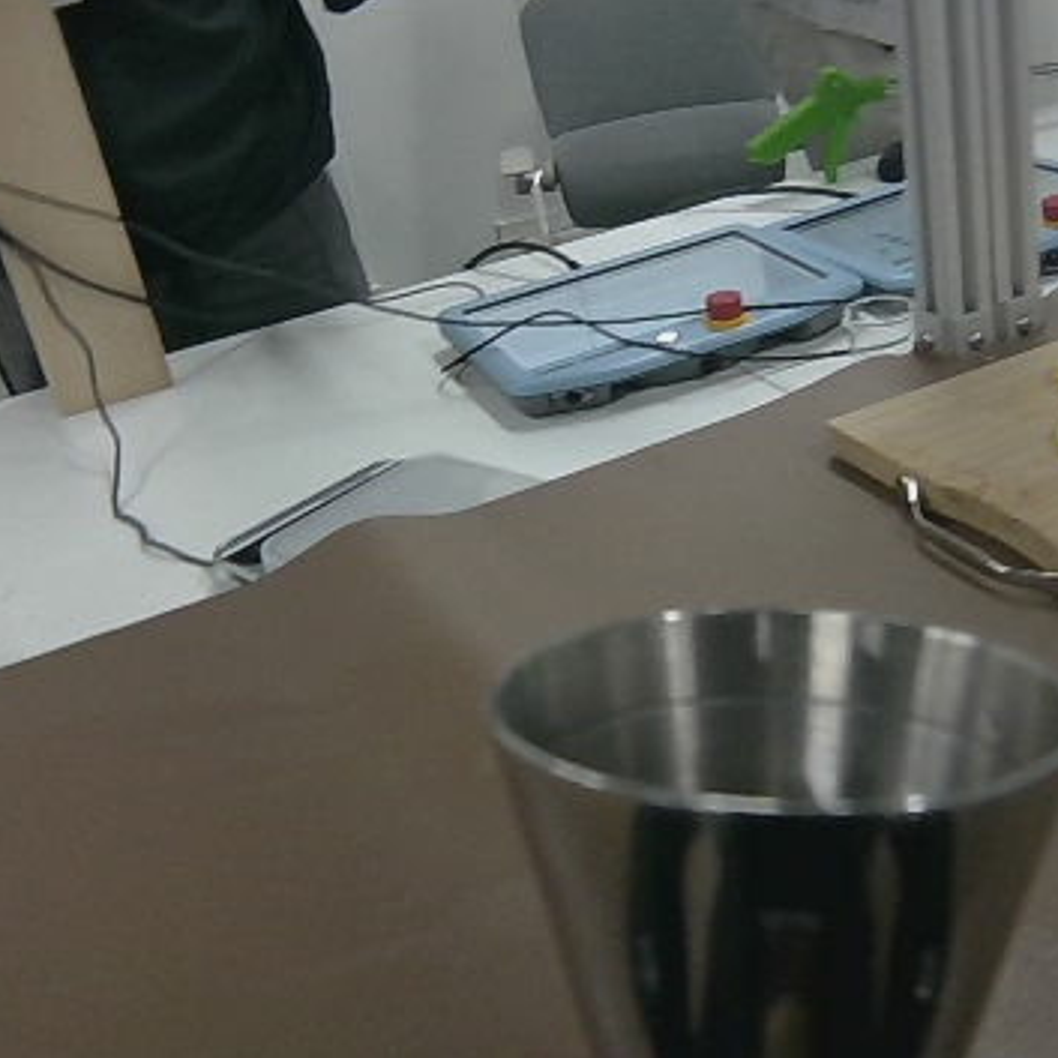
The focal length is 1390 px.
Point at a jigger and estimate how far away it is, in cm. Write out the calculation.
Pixel: (801, 963)
Opposite edges: (540, 876), (1029, 876)
Span in pixels = 1029 - 540 = 489 px
True span ≈ 7.0 cm
Depth = focal length · true span / span in pixels = 1390 · 7.0 / 489 = 19.9 cm
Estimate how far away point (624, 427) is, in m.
0.98
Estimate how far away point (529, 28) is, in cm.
246.9
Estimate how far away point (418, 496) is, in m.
0.84
